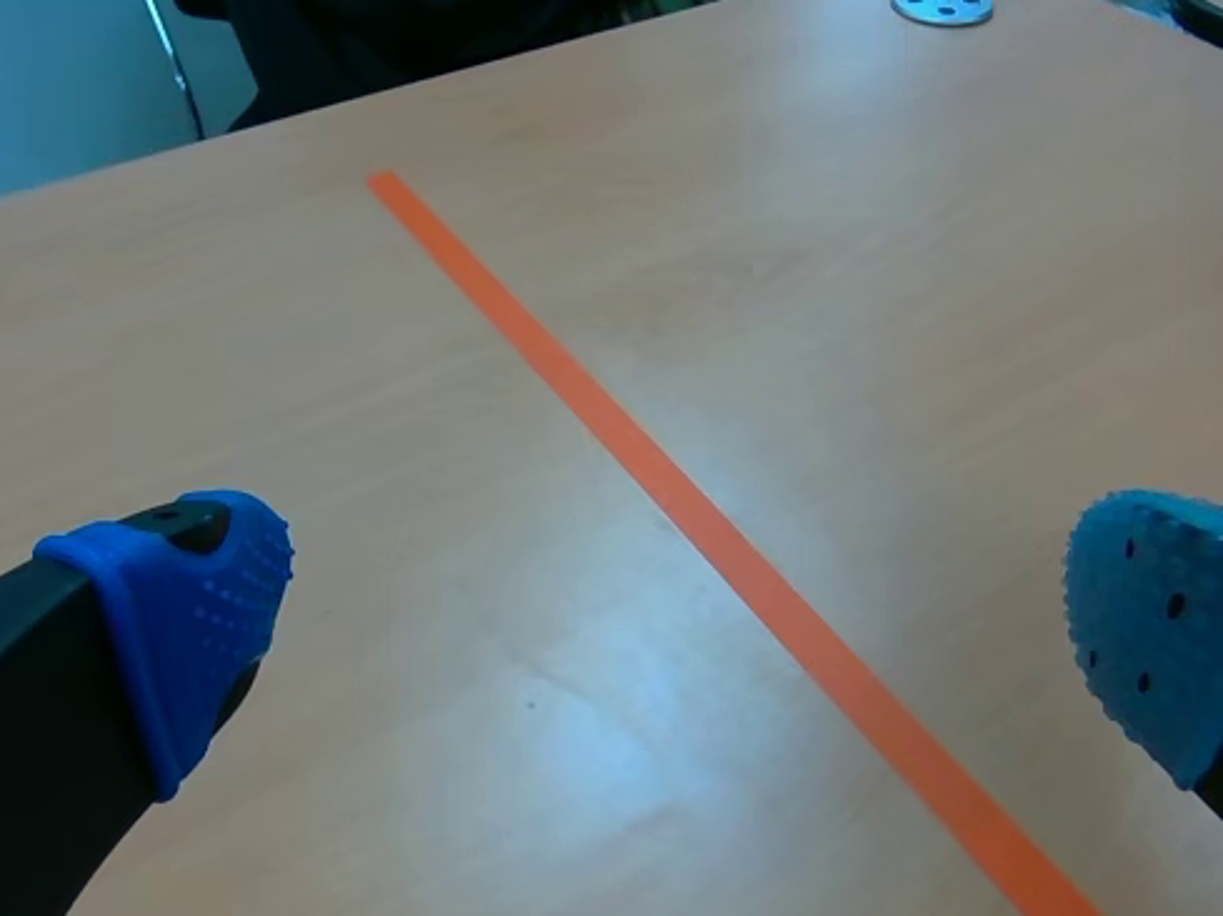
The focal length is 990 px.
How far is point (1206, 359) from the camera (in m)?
0.451
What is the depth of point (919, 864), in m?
0.304
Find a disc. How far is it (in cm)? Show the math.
Pixel: (944, 3)
Endpoints: (891, 3), (994, 3)
Apparent span = 994 − 891 = 103 px
Physical span ≈ 7.2 cm
Depth = focal length × physical span / apparent span = 990 × 7.2 / 103 = 69.2 cm
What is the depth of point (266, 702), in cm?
33.9
